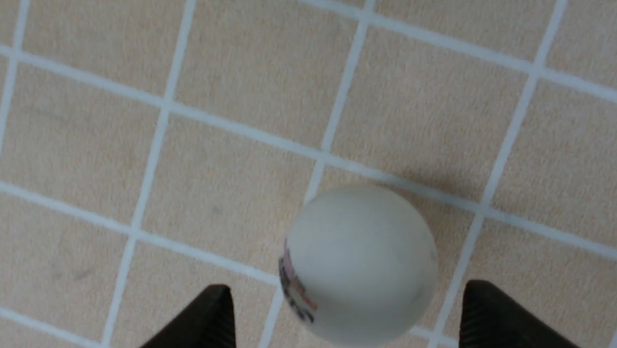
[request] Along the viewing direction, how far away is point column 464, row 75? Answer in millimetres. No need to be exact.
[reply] Point column 464, row 75 appears at a camera distance of 141 mm.
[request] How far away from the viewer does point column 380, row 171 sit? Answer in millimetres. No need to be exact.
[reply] Relative to the camera, point column 380, row 171 sits at a depth of 147 mm.
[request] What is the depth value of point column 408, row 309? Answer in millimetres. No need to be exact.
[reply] From the viewpoint of this photo, point column 408, row 309 is 116 mm away.
